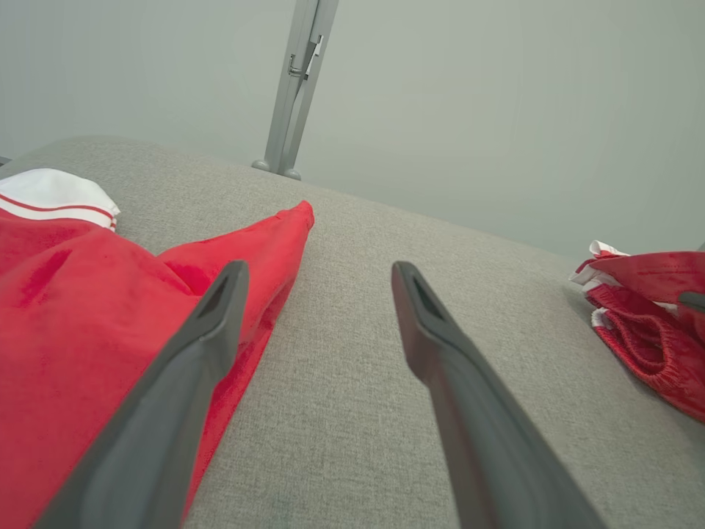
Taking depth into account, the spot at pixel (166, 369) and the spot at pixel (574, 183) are 852 mm apart.
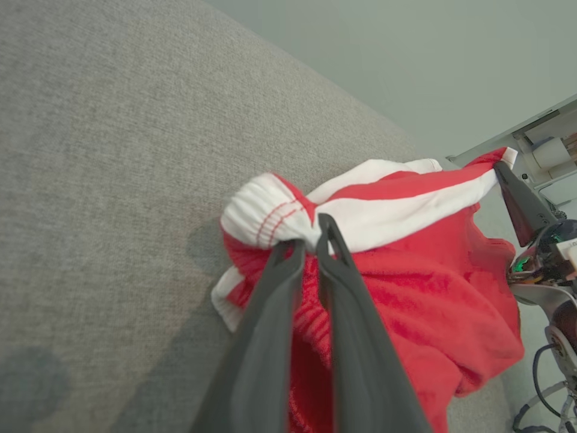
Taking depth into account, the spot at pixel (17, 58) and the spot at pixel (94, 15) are 47 mm apart.
